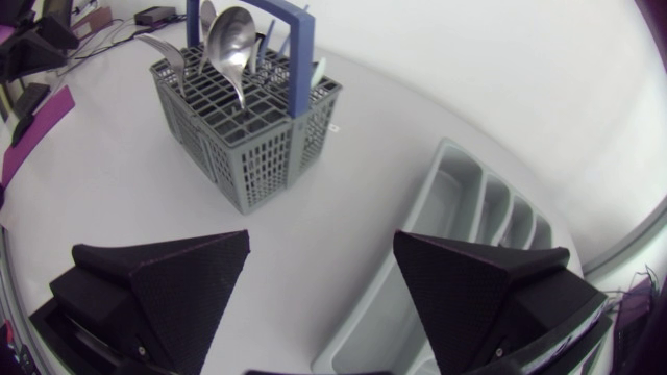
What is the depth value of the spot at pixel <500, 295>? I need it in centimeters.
Approximately 4 cm
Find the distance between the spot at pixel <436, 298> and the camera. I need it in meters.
Approximately 0.06 m
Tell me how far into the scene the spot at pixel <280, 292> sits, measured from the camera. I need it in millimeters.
Approximately 222 mm
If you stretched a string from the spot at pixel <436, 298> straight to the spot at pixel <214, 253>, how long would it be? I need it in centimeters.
Approximately 8 cm
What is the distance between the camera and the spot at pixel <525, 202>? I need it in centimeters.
Approximately 29 cm
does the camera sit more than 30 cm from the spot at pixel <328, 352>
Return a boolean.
False
